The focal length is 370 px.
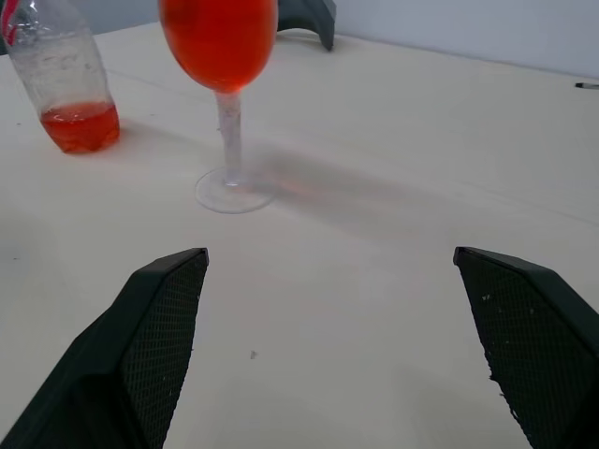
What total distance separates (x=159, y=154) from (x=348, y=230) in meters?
0.195

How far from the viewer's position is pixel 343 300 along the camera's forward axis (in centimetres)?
21.7

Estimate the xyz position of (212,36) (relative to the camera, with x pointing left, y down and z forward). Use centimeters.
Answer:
(4.5, -10.3, 20.0)

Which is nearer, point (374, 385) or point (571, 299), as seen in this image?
point (571, 299)

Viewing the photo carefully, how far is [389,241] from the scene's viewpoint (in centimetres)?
25.8

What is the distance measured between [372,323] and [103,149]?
29.7cm

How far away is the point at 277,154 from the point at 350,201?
0.302ft

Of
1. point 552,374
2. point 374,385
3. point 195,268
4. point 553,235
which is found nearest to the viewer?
point 552,374

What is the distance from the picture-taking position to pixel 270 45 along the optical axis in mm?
229

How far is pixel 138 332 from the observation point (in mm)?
61

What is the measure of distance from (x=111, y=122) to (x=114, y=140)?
1.9cm

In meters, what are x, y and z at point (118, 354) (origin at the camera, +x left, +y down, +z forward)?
(0.028, 0.020, 0.058)

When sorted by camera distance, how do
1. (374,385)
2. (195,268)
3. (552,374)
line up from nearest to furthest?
(552,374)
(195,268)
(374,385)

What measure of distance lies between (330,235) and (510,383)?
18.8cm

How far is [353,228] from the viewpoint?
0.877 feet

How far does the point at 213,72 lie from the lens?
0.706 feet

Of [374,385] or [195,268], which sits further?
[374,385]

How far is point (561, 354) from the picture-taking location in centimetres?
6.3

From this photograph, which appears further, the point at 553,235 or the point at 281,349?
the point at 553,235

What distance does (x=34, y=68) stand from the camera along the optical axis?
0.295m

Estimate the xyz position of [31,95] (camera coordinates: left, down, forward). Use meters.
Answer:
(0.226, -0.110, 0.313)

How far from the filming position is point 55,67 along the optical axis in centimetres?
30.1

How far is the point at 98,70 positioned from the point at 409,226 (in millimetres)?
303
